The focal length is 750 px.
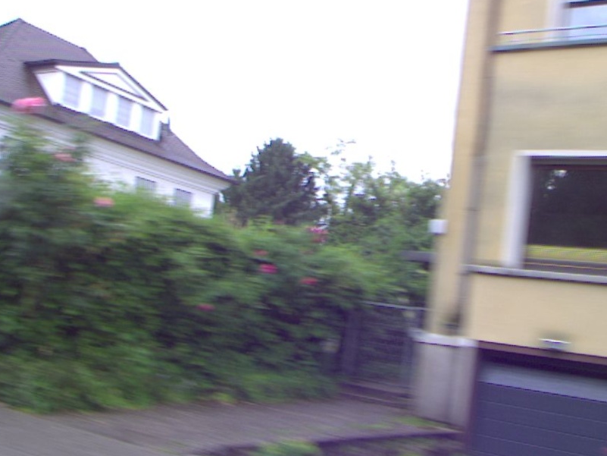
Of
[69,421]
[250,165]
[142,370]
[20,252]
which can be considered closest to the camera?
[69,421]

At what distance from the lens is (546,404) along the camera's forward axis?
31.1 feet

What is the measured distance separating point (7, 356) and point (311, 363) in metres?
4.90

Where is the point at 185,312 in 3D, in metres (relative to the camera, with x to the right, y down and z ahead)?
(-1.59, 1.11, 10.13)

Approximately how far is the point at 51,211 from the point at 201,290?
2.68m

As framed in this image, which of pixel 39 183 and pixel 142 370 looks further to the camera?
pixel 142 370

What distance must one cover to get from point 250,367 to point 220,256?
1766 millimetres

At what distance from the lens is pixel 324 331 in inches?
474

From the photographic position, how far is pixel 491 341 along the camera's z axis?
387 inches

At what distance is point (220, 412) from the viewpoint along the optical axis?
940 cm

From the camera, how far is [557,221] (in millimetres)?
15684

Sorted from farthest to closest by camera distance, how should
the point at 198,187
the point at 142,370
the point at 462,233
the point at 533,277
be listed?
the point at 198,187 > the point at 462,233 > the point at 533,277 > the point at 142,370

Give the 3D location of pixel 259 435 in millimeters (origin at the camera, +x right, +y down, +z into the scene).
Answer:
(-478, 2152, 7942)

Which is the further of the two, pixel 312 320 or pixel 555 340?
pixel 312 320

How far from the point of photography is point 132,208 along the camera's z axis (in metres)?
9.79

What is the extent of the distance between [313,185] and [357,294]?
1233 inches

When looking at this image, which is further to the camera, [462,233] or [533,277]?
[462,233]

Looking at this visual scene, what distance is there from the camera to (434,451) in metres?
9.39

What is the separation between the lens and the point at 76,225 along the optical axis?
8015 millimetres

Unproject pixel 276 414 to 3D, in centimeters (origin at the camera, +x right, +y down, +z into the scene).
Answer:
(-36, 239, 980)

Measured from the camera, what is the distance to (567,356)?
924 cm

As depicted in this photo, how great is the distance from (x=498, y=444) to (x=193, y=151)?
76.8ft

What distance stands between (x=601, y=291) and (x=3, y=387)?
23.4ft
